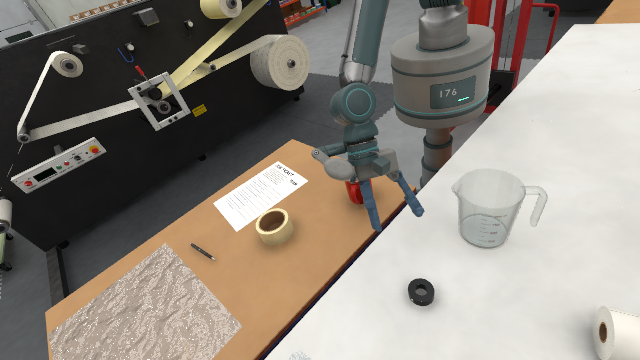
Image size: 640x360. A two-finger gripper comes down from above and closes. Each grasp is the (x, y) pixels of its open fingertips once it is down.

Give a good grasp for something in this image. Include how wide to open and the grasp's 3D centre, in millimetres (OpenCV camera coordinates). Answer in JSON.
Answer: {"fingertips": [[402, 292], [440, 295]], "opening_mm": 73, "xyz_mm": [210, 236, 598]}

